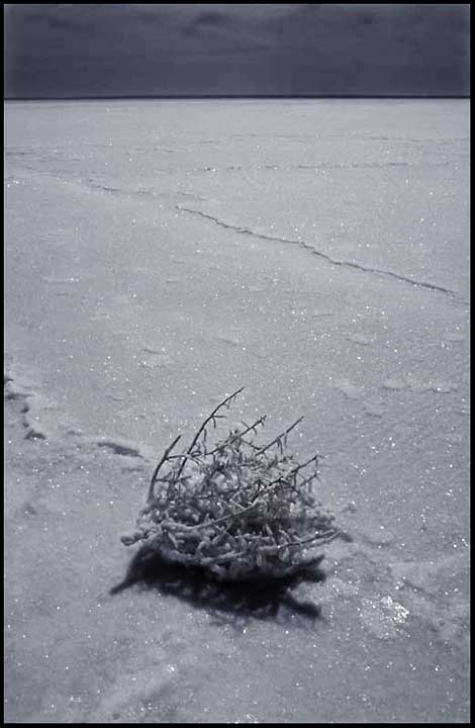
Input: In the real world, how wide is the dry bush, in m?
Output: roughly 0.33 meters
